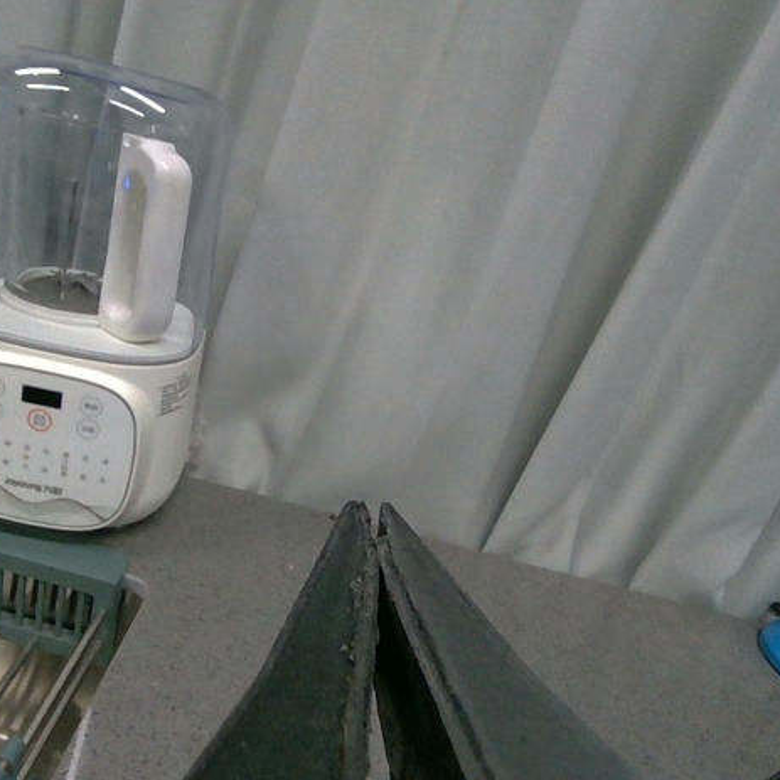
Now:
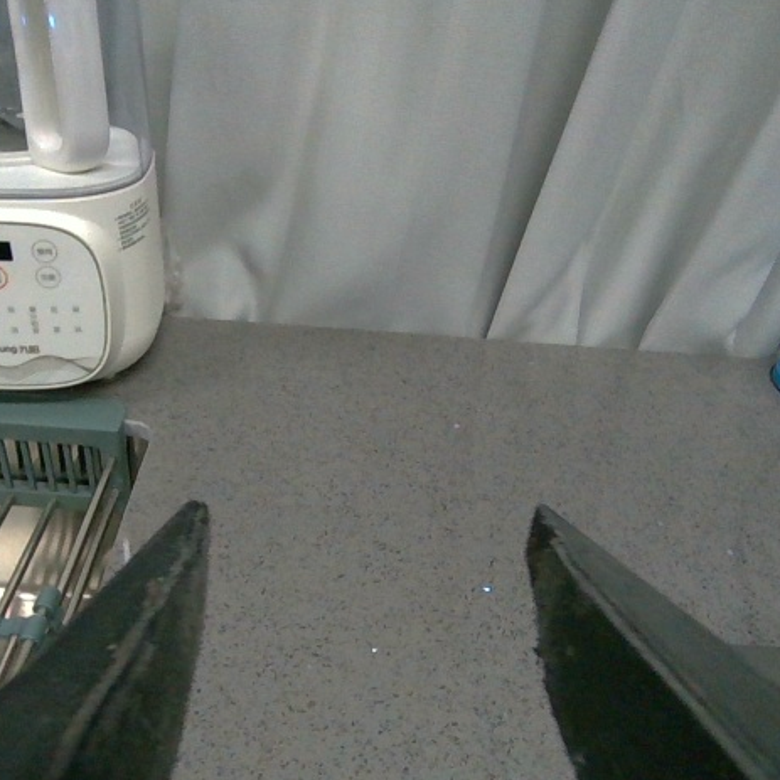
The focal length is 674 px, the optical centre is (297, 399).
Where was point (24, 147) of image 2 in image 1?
[95, 311]
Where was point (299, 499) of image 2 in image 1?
hidden
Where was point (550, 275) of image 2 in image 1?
[549, 502]
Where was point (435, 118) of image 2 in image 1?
[460, 347]
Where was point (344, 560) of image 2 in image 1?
hidden
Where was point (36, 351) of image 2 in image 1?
[58, 492]
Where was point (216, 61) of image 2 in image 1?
[276, 265]
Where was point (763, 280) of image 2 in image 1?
[752, 544]
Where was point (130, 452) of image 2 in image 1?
[122, 604]
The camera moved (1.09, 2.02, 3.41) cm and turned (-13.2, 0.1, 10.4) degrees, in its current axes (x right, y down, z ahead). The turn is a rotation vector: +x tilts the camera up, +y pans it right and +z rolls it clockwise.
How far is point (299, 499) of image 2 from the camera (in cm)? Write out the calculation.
Match in image 1: hidden, so can't triangulate
Depth by eye ~ 46.8 cm
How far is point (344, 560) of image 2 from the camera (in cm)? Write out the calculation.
Match in image 1: hidden, so can't triangulate
Depth by eye ~ 42.4 cm
